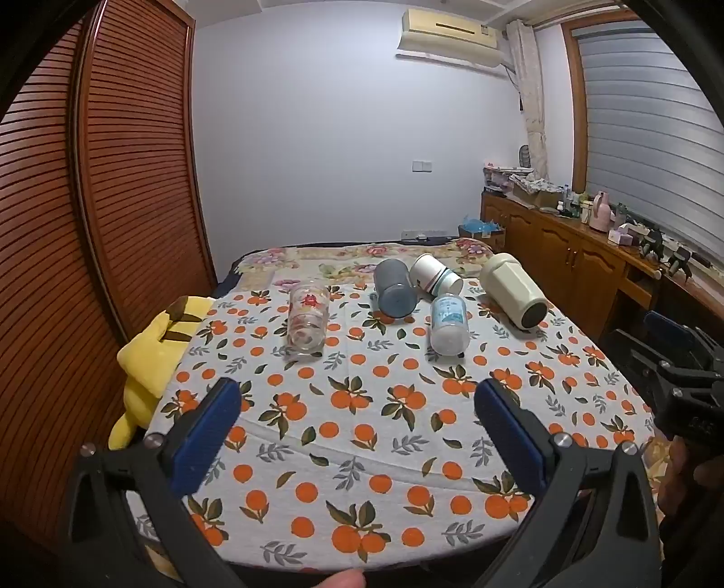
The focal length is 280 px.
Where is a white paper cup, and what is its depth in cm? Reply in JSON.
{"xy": [431, 274], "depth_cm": 49.1}
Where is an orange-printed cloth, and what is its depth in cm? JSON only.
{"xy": [358, 456], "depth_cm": 24.5}
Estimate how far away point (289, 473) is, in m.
0.23
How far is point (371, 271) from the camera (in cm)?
128.6
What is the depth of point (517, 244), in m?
1.84
